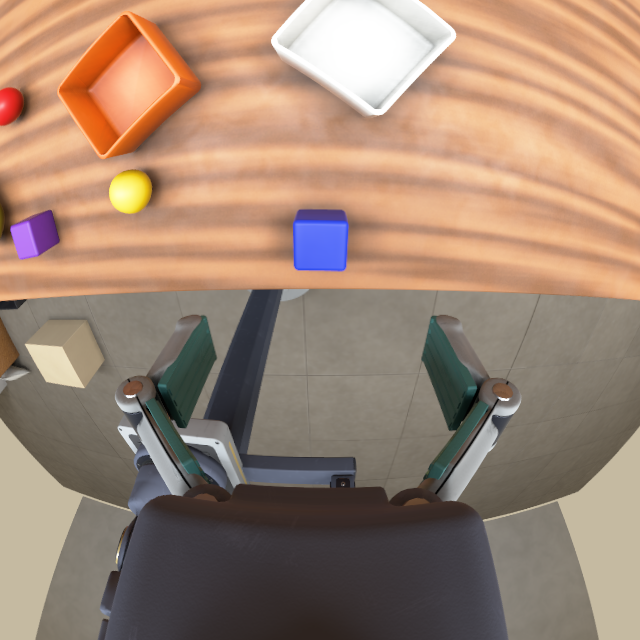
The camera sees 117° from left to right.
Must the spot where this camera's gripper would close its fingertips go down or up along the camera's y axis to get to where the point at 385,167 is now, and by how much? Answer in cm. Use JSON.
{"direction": "up", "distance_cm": 14.4}

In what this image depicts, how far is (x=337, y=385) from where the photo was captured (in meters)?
1.66

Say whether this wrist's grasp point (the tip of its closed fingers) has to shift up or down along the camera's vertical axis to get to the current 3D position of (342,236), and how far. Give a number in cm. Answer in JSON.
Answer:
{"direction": "up", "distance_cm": 7.5}

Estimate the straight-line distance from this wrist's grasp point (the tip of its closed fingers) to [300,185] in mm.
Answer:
182

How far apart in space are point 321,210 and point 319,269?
56 mm

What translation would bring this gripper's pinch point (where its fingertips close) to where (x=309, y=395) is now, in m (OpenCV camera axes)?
(-0.058, 0.412, 1.566)

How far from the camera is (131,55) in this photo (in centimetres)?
17.8

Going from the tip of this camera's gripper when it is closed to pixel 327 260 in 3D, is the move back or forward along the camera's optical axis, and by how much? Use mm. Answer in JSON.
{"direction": "forward", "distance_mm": 120}

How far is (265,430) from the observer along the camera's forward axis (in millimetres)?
1899

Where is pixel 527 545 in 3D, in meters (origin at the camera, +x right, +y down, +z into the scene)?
(2.761, 3.001, 2.727)

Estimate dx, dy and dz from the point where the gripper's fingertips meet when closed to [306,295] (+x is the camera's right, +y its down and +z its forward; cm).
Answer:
(-5.8, -11.4, 121.7)

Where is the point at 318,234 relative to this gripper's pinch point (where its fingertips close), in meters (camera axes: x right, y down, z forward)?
(0.000, -0.076, 0.108)

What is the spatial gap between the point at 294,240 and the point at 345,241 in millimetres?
41

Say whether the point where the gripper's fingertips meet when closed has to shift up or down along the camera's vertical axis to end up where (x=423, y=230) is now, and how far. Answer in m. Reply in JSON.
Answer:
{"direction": "up", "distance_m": 0.095}

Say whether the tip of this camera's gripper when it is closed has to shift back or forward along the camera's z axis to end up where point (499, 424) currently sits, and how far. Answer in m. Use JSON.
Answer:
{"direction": "back", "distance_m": 0.050}

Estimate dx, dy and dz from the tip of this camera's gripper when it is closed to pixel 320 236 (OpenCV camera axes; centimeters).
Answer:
(0.1, -7.5, 10.9)

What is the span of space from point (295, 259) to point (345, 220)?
0.05 metres

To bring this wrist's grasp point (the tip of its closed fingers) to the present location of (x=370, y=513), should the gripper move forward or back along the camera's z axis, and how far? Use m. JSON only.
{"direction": "back", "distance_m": 0.087}

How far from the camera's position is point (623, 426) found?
2.15m

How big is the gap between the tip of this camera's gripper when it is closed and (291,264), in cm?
18.4
